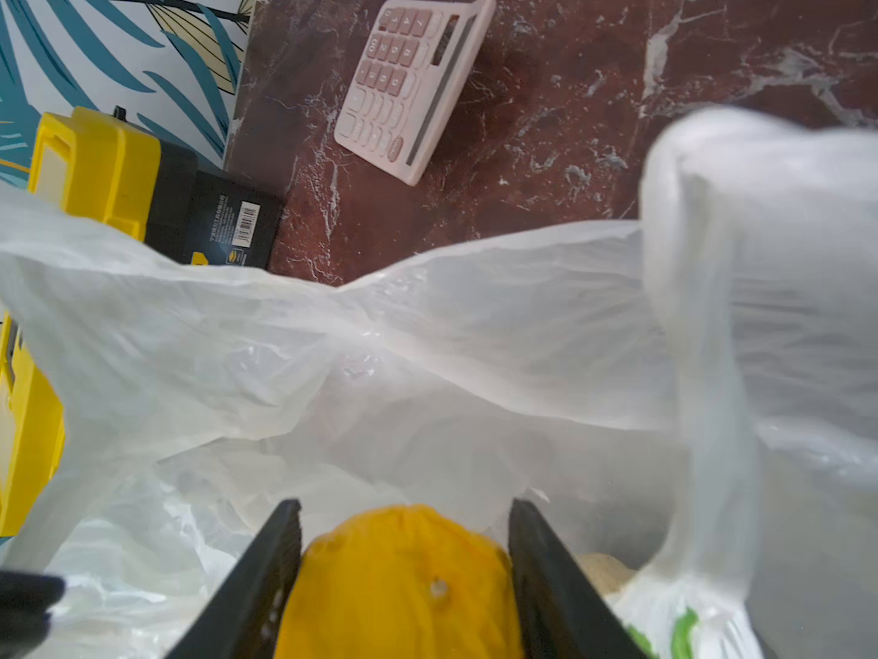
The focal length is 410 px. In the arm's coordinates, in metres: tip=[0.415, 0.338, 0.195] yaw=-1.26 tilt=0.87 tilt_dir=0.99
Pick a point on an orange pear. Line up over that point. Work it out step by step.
Orange pear: pixel (399, 587)
Going straight down, the gripper lands at: (406, 522)
Offset right in the picture ≈ 0.008 m
Offset up in the picture ≈ -0.006 m
Picture right, in the arm's axes = (cos(yaw), sin(yaw)) = (cos(-1.26), sin(-1.26)) = (0.306, -0.952)
Picture up, in the arm's axes = (-sin(yaw), cos(yaw)) = (0.952, 0.306)
Move = offset right · picture right + offset up · picture up = 0.008 · (0.306, -0.952) + (-0.006) · (0.952, 0.306) = (-0.003, -0.009) m
Goal = tip + move = (0.415, 0.338) + (-0.003, -0.009) = (0.412, 0.329) m
Distance to move = √((-0.003)² + (-0.009)²) = 0.009 m
Lined up before moving (within 0.02 m)? 0.009 < 0.02, so yes
